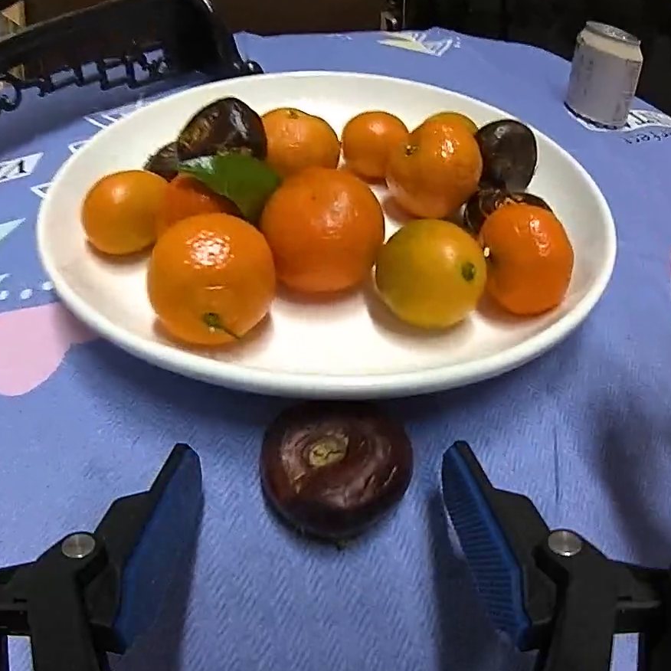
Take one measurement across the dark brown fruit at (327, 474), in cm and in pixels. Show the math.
True size ≈ 4.0 cm
Edges: (260, 474), (412, 474)
Apparent size = 412 - 260 = 152 px
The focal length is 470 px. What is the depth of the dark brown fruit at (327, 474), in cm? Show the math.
Distance = focal length × true size / apparent size = 470 × 4.0 / 152 = 12.4 cm
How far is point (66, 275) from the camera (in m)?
0.14
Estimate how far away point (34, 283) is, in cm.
18.8
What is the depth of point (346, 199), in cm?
15.4
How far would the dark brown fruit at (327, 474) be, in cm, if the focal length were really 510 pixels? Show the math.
Distance = focal length × true size / apparent size = 510 × 4.0 / 152 = 13.4 cm
